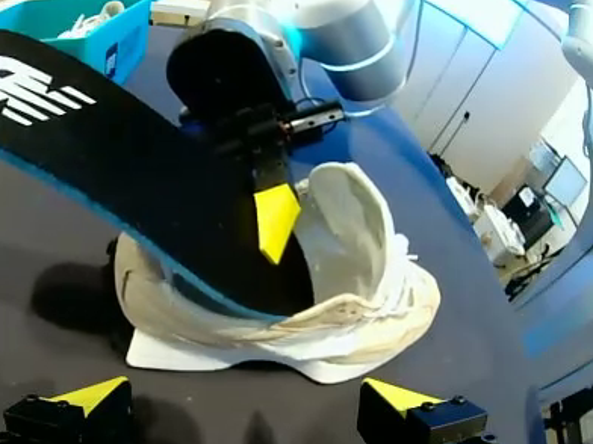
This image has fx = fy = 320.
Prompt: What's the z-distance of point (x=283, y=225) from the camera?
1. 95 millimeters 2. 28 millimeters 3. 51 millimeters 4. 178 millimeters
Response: 4

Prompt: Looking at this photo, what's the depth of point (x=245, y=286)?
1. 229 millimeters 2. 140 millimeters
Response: 2

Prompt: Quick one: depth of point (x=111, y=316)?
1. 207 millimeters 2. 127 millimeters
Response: 1

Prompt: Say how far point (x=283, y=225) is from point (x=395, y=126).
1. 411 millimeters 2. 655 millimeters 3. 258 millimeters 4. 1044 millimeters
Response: 2

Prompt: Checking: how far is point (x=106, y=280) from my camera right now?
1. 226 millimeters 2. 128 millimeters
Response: 1

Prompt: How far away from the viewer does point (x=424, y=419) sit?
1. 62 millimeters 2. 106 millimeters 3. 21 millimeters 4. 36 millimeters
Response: 1

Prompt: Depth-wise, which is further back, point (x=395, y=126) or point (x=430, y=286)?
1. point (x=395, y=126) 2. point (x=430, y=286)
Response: 1

